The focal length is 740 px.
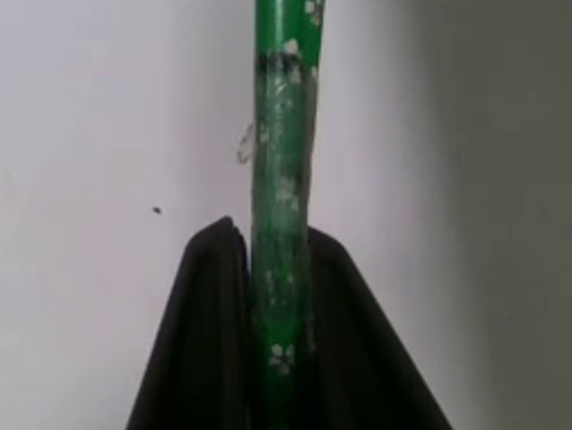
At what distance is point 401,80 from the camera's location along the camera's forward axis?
0.278 m

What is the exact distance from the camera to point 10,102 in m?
0.239

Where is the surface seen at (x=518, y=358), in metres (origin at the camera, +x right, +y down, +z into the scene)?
(0.082, 0.052, 0.268)

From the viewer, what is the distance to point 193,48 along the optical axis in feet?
0.852

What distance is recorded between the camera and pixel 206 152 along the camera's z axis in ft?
0.830

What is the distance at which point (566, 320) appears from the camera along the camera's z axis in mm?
276

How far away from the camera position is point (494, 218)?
27.7 centimetres

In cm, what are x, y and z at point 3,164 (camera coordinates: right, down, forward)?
(-9.3, -1.6, 23.4)

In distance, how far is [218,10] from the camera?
265mm

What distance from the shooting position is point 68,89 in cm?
24.5

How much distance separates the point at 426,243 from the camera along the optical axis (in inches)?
10.53

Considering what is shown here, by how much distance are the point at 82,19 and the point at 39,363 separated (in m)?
0.117

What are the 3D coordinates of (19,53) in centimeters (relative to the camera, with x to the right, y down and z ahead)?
(-9.0, -5.4, 24.3)
